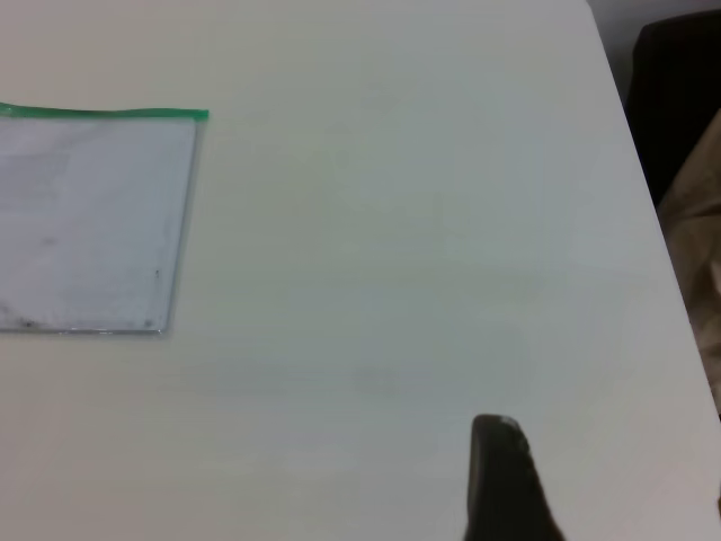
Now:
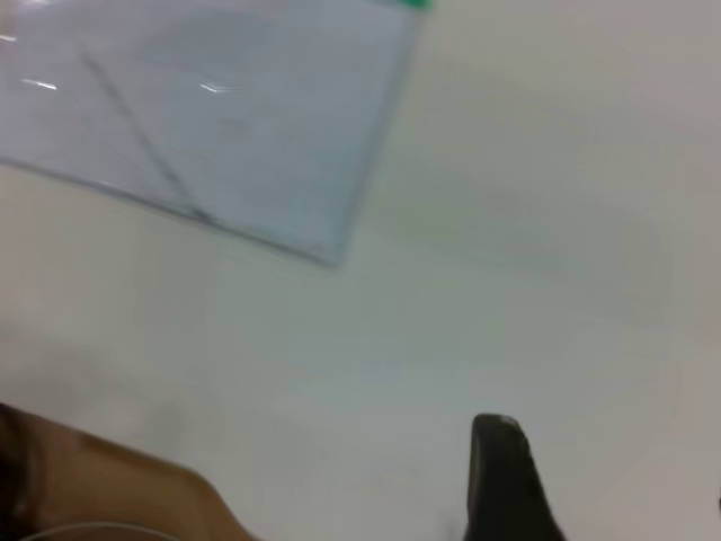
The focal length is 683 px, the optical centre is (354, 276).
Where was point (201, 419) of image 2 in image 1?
[63, 506]
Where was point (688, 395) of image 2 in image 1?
[485, 348]
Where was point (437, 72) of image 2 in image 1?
[218, 159]
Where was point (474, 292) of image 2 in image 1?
[294, 319]
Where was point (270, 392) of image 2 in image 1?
[128, 459]
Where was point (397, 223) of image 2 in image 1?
[213, 282]
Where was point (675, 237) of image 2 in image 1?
[439, 235]
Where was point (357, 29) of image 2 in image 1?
[140, 142]
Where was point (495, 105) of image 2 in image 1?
[272, 173]
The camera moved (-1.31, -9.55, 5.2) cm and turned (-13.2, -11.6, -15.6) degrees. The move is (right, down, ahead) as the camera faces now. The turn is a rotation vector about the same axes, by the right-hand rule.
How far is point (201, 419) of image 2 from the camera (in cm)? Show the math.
In image 1: (63, 506)
Lens distortion: small
Corrected for the turn = (63, 506) rotated by (13.2, 11.6, 15.6) degrees = (197, 274)
Disparity in y = 274 - 419 = -145 px
Pixels from centre = 274 - 276 = -2 px
Depth = (focal length * move down - pixels from centre * move ahead) / disparity = (683 * (-9.55) - (-2) * 5.2) / (-145) = (-6522.65 - (-10.4)) / (-145) = -6512.25 / (-145) = 44.9 cm
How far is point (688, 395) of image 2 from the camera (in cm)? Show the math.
In image 1: (485, 348)
Lens distortion: small
Corrected for the turn = (485, 348) rotated by (13.2, 11.6, 15.6) degrees = (630, 245)
Disparity in y = 245 - 395 = -150 px
Pixels from centre = 245 - 276 = -31 px
Depth = (focal length * move down - pixels from centre * move ahead) / disparity = (683 * (-9.55) - (-31) * 5.2) / (-150) = (-6522.65 - (-161.2)) / (-150) = -6361.45 / (-150) = 42.4 cm
